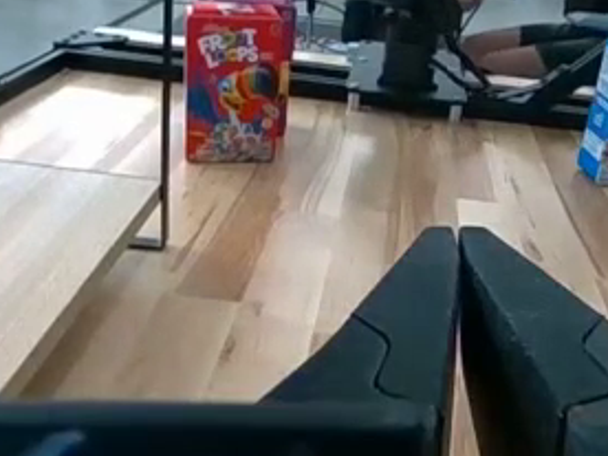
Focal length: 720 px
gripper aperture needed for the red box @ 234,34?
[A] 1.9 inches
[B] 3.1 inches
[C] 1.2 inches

[B]

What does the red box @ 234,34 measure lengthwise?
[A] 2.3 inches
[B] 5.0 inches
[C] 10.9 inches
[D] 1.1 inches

[B]

